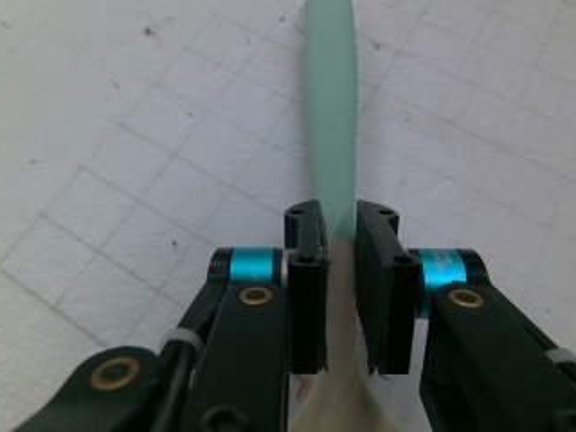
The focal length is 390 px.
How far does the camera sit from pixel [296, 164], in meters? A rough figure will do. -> I'd estimate 0.13 m.
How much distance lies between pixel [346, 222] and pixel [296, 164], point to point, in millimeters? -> Roughly 38 mm.
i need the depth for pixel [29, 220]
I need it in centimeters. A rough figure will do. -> Roughly 13 cm.
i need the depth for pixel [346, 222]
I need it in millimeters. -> It's roughly 97 mm from the lens.
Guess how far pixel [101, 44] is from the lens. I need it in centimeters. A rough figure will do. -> Estimated at 15 cm.
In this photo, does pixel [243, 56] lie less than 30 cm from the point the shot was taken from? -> yes
